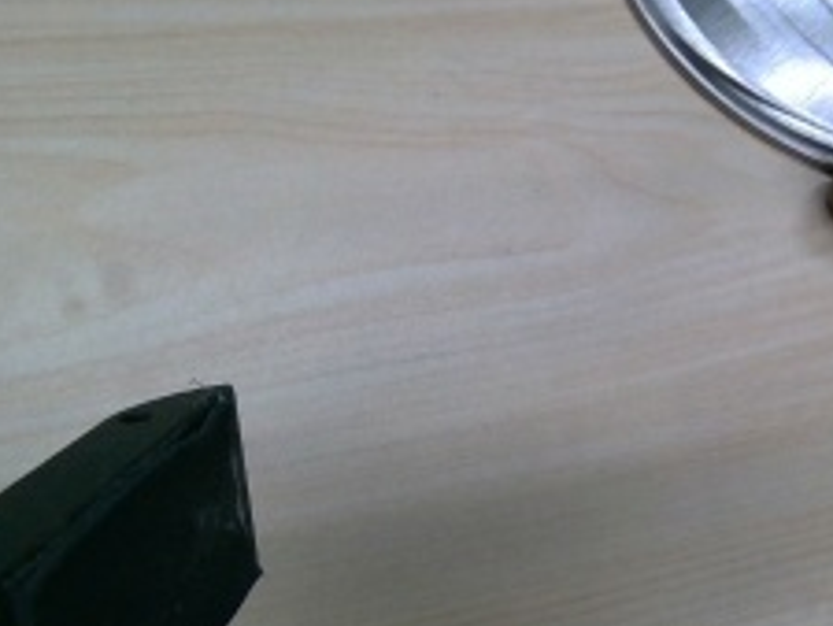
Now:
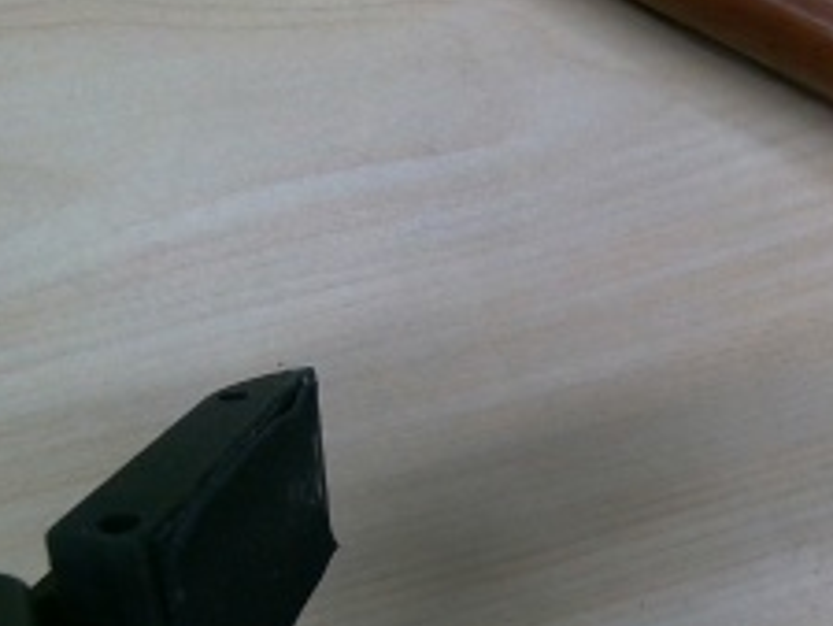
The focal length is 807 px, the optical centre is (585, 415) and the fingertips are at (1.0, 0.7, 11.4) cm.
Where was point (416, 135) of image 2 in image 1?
[496, 238]
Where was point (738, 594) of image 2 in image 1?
out of view
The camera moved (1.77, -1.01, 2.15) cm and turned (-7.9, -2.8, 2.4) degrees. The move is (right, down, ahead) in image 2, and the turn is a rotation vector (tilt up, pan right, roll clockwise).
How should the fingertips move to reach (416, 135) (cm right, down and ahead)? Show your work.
Match in image 1: (496, 238)
Lens distortion: small
Corrected for the turn = (496, 238) rotated by (7.9, 2.8, -2.4) degrees = (523, 121)
Parallax in x = 523 - 416 = 107 px
Pixels from centre = 523 - 585 = -62 px
Depth = (focal length · move right - pixels from centre · move ahead) / parallax = (807 · 1.77 - (-62) · 2.15) / 107 = (1428.39 - (-133.3)) / 107 = 1561.69 / 107 = 14.6 cm
Right of the camera = (x - centre x) · depth / focal length = (416 - 585) · 14.6 / 807 = -3.1 cm
Down from the camera = (y - centre y) · depth / focal length = (135 - 415) · 14.6 / 807 = -5.1 cm
Offset = (right, down, depth) - fingertips = (-3.1, -5.1, 14.6) - (1.0, 0.7, 11.4) = (-4.1, -5.8, 3.2) cm
Between the fingers? no
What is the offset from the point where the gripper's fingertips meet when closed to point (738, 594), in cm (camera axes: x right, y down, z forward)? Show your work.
Match in image 1: out of view, so can't triangulate
Depth ≈ 14.1 cm
Right of the camera = (x - centre x) · depth / focal length = (738 - 585) · 14.1 / 807 = 2.7 cm
Down from the camera = (y - centre y) · depth / focal length = (594 - 415) · 14.1 / 807 = 3.1 cm
Offset = (right, down, depth) - fingertips = (2.7, 3.1, 14.1) - (1.0, 0.7, 11.4) = (1.7, 2.4, 2.7) cm
Between the fingers? no
